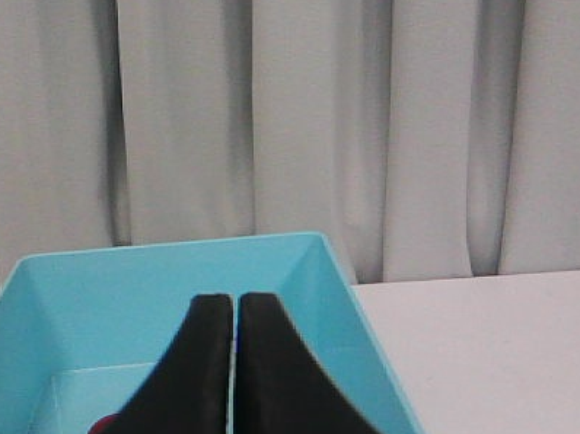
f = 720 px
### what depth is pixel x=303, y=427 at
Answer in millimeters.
78 millimeters

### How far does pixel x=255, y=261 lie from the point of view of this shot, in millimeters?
558 millimeters

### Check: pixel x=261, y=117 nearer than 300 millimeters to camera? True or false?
False

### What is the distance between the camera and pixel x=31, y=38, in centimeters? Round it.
56 centimeters

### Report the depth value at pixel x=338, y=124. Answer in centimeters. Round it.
63 centimeters

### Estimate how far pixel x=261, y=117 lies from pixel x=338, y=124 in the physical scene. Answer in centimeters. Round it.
7 centimeters

